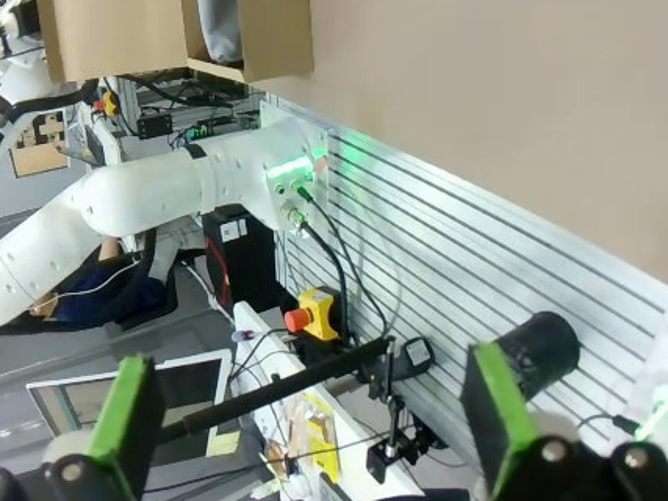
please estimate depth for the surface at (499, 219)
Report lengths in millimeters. About 639 millimeters.
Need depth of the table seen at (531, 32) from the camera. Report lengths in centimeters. About 35 centimeters.
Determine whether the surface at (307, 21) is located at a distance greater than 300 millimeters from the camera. Yep.
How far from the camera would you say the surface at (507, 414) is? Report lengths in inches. About 4 inches.
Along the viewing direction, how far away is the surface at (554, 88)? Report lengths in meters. About 0.36 meters.
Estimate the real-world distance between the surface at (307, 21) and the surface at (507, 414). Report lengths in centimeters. About 55 centimeters.
